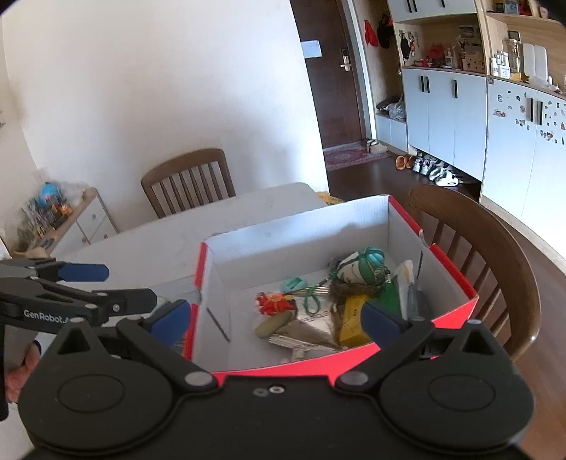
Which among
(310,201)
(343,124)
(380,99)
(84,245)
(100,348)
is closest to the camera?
(100,348)

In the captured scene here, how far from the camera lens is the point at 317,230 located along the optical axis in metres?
0.378

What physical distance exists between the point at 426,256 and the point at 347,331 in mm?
128

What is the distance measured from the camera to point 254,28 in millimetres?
965

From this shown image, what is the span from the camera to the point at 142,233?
2.229 feet

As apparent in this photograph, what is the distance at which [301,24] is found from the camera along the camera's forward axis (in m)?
2.146

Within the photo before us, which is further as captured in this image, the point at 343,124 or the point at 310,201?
the point at 343,124

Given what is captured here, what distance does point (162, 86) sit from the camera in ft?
3.409

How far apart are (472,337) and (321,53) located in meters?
3.151

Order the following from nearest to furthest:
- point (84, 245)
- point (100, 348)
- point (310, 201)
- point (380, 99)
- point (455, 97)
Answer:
point (100, 348) → point (310, 201) → point (84, 245) → point (455, 97) → point (380, 99)

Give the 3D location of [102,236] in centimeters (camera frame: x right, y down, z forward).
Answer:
(-95.1, -3.0, 120.3)

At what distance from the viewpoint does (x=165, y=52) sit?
946 millimetres

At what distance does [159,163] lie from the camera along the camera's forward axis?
49.36 inches

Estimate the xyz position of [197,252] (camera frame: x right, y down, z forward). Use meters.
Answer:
(-0.171, 0.023, 0.544)

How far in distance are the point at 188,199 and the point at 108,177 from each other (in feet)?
1.630

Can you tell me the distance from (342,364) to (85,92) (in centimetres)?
155.5

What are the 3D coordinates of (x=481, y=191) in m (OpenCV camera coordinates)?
(1.540, -0.376, 1.533)

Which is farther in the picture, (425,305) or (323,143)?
(323,143)

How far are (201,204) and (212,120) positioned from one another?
0.445 meters

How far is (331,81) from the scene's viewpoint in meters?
2.593

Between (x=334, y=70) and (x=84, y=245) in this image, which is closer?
(x=84, y=245)

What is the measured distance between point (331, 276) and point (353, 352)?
0.165 metres

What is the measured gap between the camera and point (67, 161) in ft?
3.566
